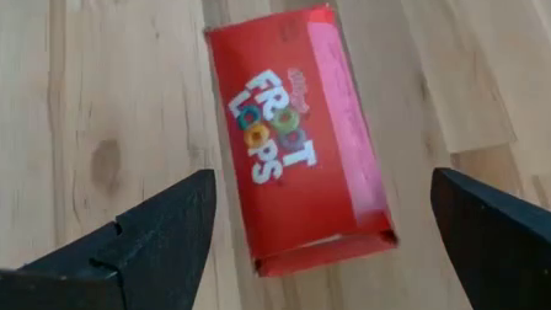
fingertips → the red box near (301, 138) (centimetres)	1.6
